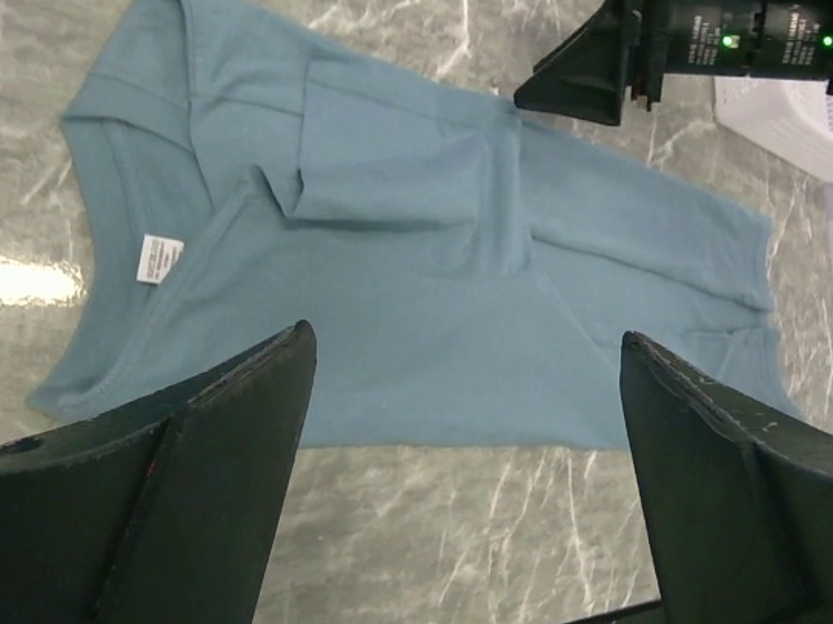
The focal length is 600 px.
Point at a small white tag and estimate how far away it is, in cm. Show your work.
Location: (159, 255)
Edge pixels: (155, 283), (164, 238)
Size in pixels = √((164 - 155)² + (283 - 238)²) = 46 px
Actual size ≈ 2.5 cm
Depth = focal length · actual size / size in pixels = 600 · 2.5 / 46 = 32.6 cm
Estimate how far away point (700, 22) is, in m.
0.373
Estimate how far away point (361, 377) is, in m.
0.383
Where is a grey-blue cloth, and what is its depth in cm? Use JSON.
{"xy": [469, 255], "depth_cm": 44.9}
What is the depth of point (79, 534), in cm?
6.5
